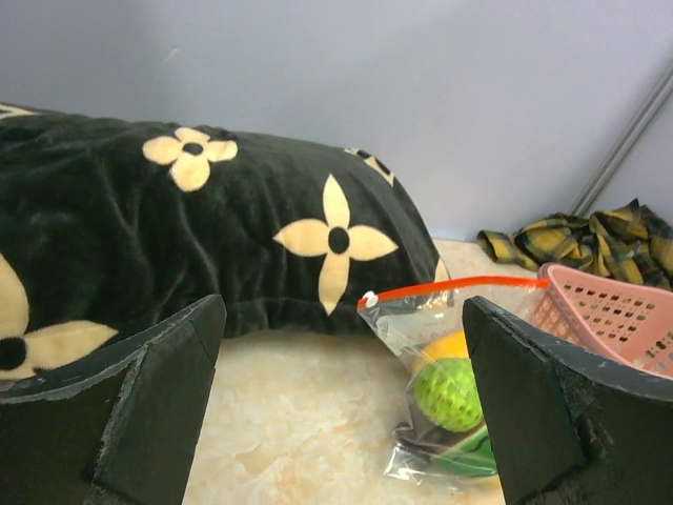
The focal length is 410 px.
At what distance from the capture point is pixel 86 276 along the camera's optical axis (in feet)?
1.233

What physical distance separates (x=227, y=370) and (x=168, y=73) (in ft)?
1.496

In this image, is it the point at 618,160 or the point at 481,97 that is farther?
the point at 618,160

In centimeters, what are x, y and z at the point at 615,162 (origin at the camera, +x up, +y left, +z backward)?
(20.9, -63.2, -93.9)

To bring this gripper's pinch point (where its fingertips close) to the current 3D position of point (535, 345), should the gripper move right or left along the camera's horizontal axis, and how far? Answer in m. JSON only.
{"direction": "right", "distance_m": 0.045}

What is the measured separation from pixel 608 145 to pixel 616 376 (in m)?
1.055

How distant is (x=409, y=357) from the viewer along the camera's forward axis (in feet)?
1.625

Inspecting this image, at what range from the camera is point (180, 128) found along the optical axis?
0.486 meters

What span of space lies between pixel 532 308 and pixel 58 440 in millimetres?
560

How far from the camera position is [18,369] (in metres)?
0.362

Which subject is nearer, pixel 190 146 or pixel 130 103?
pixel 190 146

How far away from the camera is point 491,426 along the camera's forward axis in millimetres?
122

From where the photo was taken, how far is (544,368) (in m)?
0.089

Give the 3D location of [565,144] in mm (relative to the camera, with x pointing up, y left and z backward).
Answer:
(239, -493, -899)

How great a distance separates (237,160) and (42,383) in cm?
42.1

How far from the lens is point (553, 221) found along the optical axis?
93.7 centimetres

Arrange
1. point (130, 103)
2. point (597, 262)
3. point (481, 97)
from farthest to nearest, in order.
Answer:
point (597, 262) > point (481, 97) > point (130, 103)

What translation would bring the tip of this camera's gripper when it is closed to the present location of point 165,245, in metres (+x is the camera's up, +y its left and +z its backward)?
(0.027, 0.176, -0.257)

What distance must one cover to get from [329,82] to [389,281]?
372mm

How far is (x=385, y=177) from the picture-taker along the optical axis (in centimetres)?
65.8

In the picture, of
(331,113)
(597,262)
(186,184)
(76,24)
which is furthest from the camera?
(597,262)

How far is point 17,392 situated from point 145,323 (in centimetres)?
38.7

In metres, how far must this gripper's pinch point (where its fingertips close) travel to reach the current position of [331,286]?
0.360

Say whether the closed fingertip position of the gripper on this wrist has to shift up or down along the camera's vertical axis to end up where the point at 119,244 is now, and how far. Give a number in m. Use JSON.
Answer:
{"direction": "up", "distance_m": 0.027}

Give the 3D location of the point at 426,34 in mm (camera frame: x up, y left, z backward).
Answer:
(368, -142, -686)

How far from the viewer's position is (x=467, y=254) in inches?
35.85

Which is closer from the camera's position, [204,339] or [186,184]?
[204,339]
